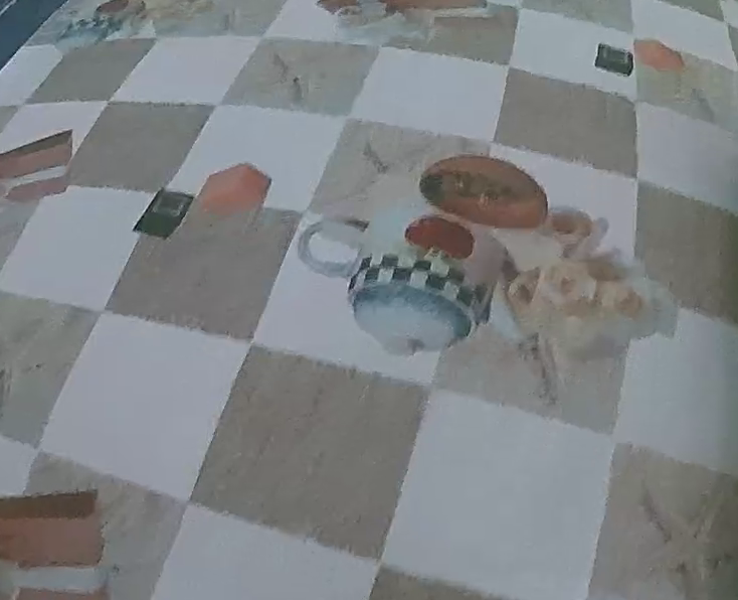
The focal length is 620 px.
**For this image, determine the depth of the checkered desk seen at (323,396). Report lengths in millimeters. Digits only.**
207

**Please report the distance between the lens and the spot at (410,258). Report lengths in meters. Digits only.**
0.235

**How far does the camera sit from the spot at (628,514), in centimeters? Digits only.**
18.0

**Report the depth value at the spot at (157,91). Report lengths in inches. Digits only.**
12.0

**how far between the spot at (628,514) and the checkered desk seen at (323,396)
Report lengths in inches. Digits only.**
4.3

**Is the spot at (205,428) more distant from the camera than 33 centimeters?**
no

